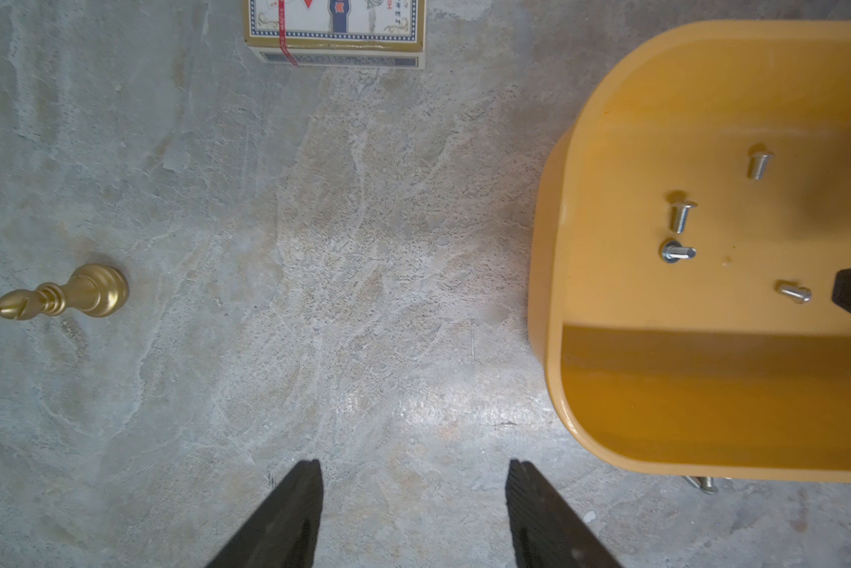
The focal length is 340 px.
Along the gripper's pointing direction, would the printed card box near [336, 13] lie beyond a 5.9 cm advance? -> Yes
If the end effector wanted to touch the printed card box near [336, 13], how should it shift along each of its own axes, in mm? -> It's 38 mm left, 122 mm up and 133 mm forward in the gripper's frame.
